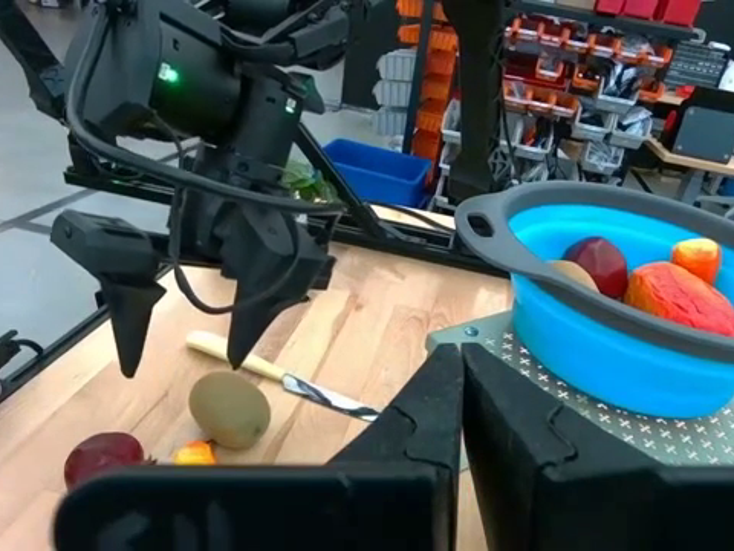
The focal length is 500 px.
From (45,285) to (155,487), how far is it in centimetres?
225.9

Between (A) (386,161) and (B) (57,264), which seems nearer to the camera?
(B) (57,264)

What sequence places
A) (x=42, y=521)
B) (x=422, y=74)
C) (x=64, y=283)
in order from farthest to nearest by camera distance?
(x=422, y=74), (x=64, y=283), (x=42, y=521)

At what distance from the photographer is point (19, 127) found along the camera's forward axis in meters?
3.352

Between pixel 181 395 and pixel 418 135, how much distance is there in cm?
241.6

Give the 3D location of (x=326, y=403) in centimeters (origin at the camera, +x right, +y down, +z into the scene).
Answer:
(-3.6, 11.7, 46.0)

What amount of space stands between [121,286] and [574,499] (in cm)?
29.2

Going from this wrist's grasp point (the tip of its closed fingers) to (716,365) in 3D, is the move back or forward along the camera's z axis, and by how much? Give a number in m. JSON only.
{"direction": "forward", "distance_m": 0.102}

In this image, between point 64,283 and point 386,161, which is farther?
point 386,161

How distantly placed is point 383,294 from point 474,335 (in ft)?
1.045

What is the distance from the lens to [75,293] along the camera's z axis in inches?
76.43

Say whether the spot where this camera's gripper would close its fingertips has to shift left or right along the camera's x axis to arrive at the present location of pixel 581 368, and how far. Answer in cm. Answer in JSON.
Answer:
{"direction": "right", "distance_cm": 9.5}

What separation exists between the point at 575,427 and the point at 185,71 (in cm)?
26.1

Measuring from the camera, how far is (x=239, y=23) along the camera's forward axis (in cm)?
30.6

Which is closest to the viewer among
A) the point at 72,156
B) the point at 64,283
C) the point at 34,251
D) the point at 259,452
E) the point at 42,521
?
the point at 42,521

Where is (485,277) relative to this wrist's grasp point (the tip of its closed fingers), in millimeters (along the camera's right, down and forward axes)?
(152, -16, 597)

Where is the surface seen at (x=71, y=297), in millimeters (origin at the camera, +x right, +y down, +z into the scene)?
(-1085, 82, 1919)

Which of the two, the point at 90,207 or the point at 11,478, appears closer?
the point at 11,478

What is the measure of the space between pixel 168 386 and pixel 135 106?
0.933 ft

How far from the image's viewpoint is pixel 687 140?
189.2 cm

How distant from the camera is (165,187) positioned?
0.805 metres

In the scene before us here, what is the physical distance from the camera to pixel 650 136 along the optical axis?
2.022 m

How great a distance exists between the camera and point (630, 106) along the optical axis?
1902mm

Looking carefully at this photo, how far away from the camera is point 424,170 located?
2374 mm

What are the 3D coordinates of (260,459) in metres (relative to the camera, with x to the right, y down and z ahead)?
(-0.084, 0.147, 0.404)

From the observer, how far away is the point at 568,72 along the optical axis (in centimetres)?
202.5

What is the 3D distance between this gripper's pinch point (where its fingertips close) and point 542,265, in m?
0.144
